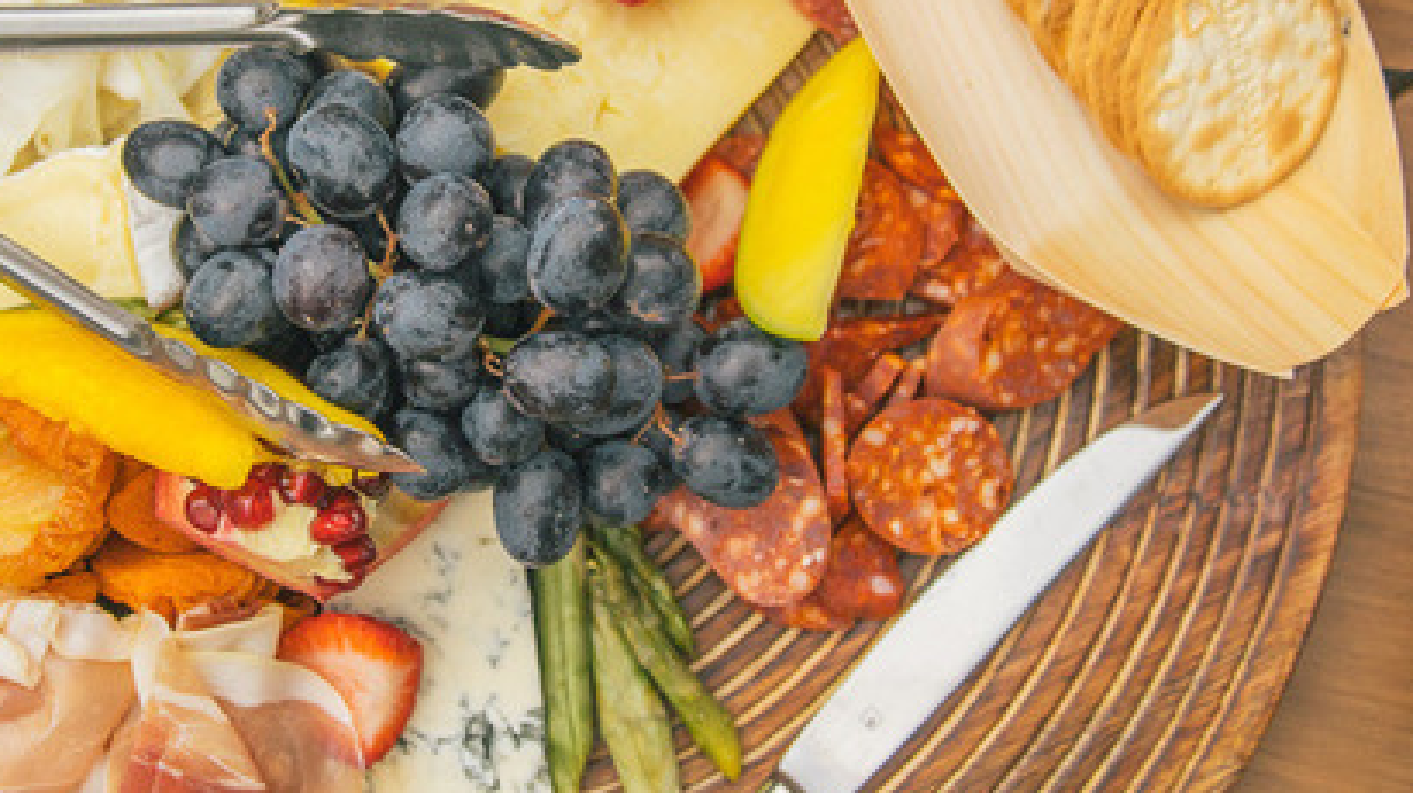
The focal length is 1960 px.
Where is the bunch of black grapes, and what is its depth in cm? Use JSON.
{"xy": [466, 291], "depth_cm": 38.0}
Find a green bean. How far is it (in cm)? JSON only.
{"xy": [639, 749], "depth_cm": 42.0}
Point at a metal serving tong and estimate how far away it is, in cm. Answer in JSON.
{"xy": [122, 29], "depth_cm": 39.8}
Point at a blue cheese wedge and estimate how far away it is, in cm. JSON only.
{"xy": [470, 739], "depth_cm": 42.3}
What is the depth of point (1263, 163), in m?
0.390
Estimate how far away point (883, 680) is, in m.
0.409
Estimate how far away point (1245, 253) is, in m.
0.398
